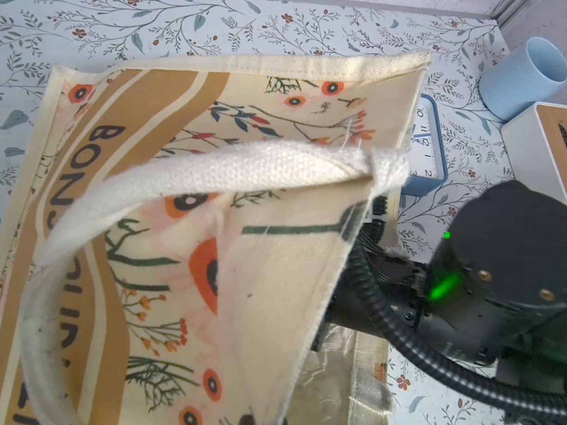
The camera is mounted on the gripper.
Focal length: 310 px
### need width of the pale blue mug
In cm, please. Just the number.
9

